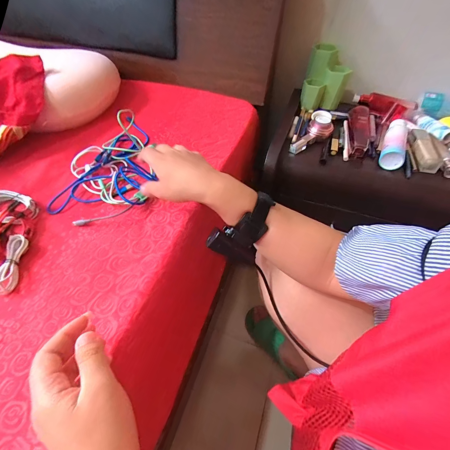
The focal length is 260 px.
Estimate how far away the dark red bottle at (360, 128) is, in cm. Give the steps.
Edge pixels: (358, 105), (360, 158)
Physical size ≈ 12.4 cm
Size in pixels = √((360 - 358)² + (158 - 105)²) = 53 px
Distance = focal length × physical size / size in pixels = 260 × 12.4 / 53 = 60.8 cm
